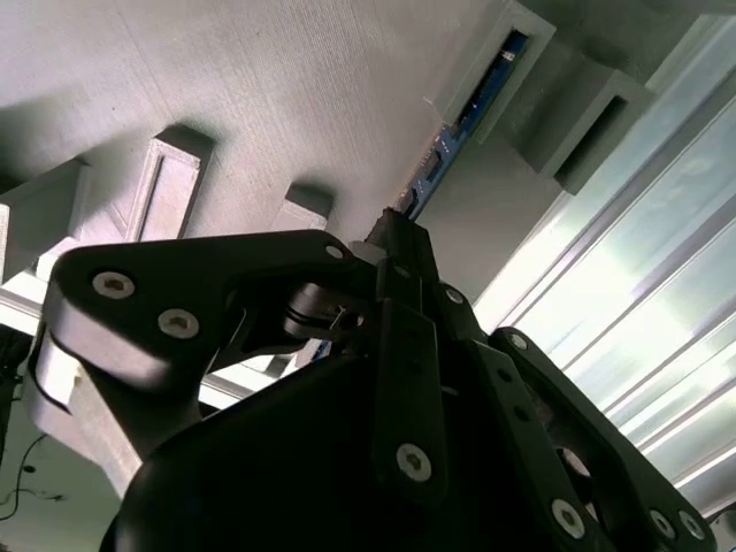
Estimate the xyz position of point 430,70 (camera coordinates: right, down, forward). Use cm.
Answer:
(2.1, -6.5, 14.7)

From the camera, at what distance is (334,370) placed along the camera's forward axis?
0.09 m

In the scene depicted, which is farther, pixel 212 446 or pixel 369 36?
pixel 369 36

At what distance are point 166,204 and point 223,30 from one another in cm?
6.2

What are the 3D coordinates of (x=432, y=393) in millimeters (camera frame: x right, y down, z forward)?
(12, 21, 80)

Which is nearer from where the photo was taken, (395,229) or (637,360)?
(395,229)

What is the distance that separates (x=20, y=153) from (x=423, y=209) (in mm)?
150

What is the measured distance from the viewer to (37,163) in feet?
0.55

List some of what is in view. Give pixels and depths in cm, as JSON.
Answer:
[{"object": "grey tray", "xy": [231, 69], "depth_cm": 14.7}, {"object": "ram", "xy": [459, 125], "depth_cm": 13.6}]

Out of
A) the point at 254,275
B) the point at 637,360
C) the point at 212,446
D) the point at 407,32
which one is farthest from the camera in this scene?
the point at 637,360

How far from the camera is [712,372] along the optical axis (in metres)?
0.22

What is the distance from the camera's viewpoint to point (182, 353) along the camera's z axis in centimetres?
7.1

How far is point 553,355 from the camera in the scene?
0.710ft

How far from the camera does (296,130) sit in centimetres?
15.7

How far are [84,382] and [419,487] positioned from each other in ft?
0.18

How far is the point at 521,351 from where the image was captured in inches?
4.65

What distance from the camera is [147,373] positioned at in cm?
7.0

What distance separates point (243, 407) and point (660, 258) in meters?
0.18
